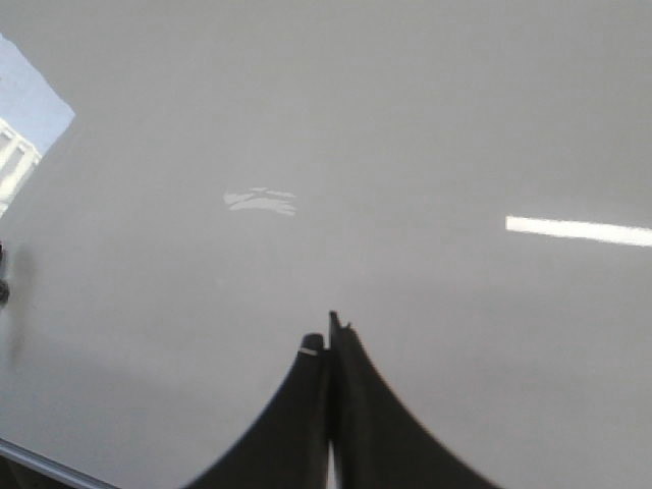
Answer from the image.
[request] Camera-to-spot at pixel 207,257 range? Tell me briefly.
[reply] Roughly 19.2 in.
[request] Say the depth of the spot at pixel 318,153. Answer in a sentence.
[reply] The camera is 17.5 in from the spot at pixel 318,153.
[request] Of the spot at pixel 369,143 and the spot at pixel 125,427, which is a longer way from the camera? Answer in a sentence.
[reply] The spot at pixel 125,427, it's more distant.
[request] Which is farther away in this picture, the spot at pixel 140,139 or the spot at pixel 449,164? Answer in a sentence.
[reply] The spot at pixel 140,139 is the farther one.
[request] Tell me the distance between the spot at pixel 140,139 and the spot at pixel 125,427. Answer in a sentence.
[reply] I'd say 11.7 in.
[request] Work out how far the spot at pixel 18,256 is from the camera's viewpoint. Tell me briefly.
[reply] 23.2 in, roughly.
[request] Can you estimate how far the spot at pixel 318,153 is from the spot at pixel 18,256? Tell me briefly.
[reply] Best guess: 15.4 in.
